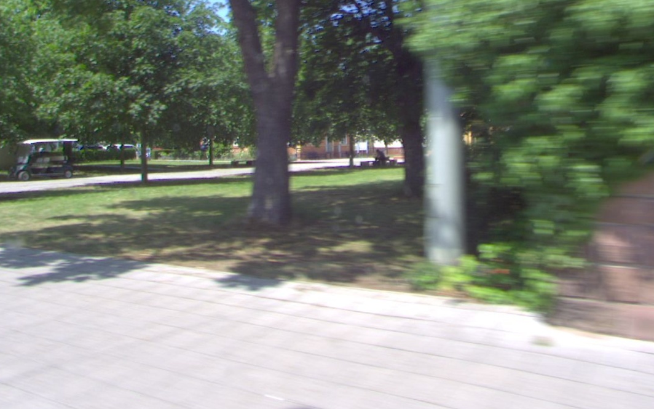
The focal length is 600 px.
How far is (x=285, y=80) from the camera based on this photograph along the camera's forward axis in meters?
9.29

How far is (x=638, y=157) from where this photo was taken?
3797 mm

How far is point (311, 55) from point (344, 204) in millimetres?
4725

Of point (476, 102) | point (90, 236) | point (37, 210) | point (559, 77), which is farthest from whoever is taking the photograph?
point (37, 210)

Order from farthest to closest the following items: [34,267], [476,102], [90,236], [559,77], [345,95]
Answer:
[345,95] > [90,236] > [34,267] > [476,102] > [559,77]

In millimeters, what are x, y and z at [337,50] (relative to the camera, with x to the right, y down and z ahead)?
(243, -3614, 14494)

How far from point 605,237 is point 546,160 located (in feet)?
2.10

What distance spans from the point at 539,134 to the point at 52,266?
554 cm

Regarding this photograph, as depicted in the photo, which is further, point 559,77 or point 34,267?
point 34,267

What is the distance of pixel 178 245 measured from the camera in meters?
8.42

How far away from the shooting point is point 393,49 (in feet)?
47.7

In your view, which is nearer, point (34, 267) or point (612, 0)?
point (612, 0)

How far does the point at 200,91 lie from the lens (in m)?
22.7

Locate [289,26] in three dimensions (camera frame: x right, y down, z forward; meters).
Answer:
(-0.59, -2.66, 9.22)

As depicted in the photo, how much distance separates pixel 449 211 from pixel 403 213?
19.7 ft

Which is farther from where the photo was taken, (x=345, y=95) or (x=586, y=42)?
(x=345, y=95)

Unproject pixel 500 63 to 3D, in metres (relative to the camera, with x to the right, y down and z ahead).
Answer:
(1.16, -0.90, 3.97)

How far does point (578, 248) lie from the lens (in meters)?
4.07

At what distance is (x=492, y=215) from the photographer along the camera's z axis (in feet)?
23.2

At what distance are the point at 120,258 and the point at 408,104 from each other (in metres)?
8.78

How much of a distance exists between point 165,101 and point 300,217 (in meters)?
13.8

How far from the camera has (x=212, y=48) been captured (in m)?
25.2

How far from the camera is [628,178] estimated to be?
3.82 metres
